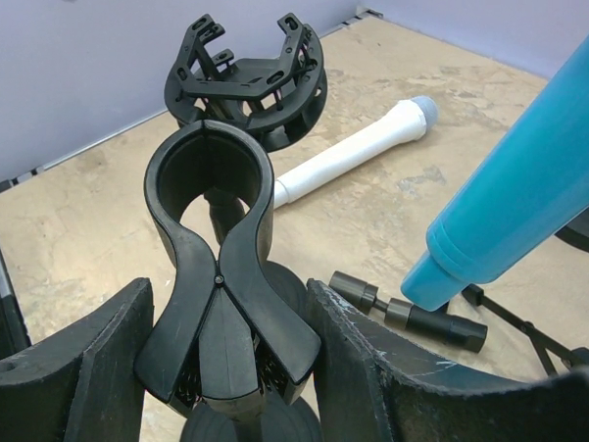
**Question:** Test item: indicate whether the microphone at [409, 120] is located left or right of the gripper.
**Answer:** The answer is right.

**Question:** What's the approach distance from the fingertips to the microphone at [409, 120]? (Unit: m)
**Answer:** 0.352 meters from the fingertips.

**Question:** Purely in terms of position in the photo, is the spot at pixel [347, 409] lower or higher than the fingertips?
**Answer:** In the photo, the spot at pixel [347, 409] appears lower than the fingertips.

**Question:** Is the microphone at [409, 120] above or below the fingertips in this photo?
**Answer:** In the photo, the microphone at [409, 120] is above the fingertips.

